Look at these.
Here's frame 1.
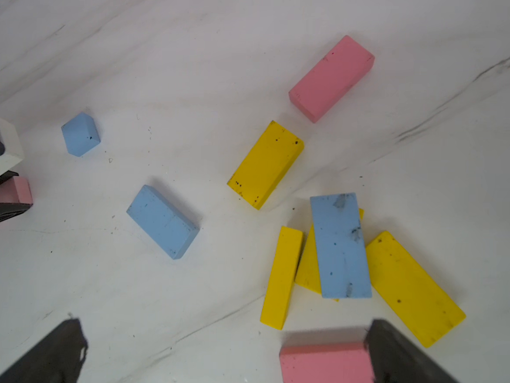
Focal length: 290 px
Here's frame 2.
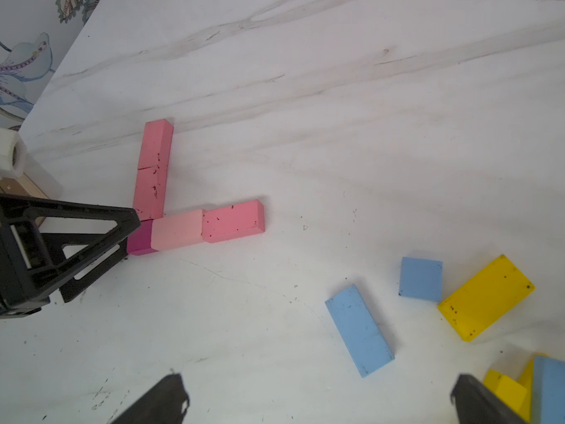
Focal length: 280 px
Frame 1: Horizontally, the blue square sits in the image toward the left.
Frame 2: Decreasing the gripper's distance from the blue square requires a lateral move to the right.
